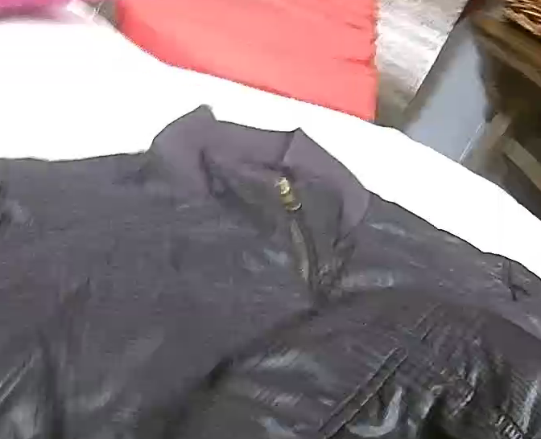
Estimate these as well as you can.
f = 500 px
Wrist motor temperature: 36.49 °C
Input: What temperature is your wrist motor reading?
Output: 36.49 °C
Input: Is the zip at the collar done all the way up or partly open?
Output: The zip is partly open at the collar.
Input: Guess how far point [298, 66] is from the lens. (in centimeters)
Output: 70.2 cm
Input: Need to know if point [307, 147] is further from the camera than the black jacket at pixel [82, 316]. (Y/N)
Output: Y
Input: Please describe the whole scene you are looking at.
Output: A dark, slightly shiny jacket with a zip lies spread out on a white surface. Behind it is a flat red piece of material, with a patch of pink in the top left corner. Some brown, wooden-looking items are in the top right, and the picture is a little blurry.
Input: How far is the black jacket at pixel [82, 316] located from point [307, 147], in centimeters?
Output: 28.0 cm
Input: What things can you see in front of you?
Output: I can see a dark jacket with a zip, a white surface under it, a red piece of material, and some brown items in the top right corner.
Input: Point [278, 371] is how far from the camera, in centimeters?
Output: 20.2 cm
